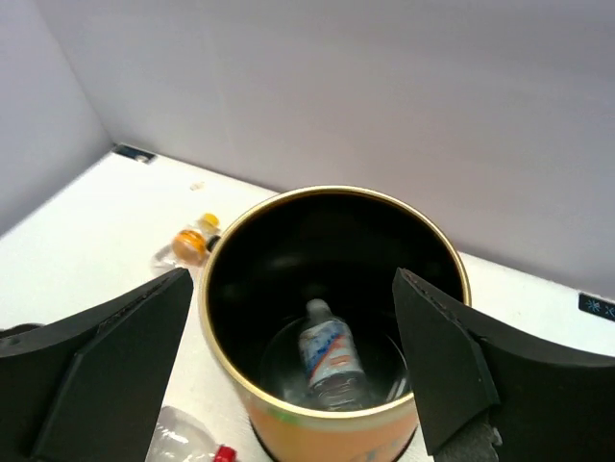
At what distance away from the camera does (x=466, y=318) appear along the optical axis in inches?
3.77

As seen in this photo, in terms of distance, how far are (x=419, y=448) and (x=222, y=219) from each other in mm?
499

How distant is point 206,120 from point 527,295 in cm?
64.2

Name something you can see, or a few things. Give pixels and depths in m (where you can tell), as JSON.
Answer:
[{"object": "blue-labelled bottle", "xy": [327, 361]}, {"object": "bin", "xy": [317, 438], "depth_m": 0.277}]

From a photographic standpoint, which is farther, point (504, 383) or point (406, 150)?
point (406, 150)

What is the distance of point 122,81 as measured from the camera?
2.460 ft

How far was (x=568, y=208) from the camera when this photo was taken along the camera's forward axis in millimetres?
515

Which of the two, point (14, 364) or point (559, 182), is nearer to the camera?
point (14, 364)

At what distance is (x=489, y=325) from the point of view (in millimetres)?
91

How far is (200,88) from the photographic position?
66.9cm

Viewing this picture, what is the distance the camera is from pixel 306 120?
0.614m

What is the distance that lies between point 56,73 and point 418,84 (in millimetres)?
731

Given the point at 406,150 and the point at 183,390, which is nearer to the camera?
the point at 183,390

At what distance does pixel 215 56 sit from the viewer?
60.5 cm

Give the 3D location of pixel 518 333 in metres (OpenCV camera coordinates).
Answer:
(0.049, 0.023, 0.087)

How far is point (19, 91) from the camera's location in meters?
0.716

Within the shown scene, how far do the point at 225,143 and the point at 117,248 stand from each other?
28.4 cm

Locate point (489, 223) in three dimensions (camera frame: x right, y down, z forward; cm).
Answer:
(28.8, -2.0, 59.3)
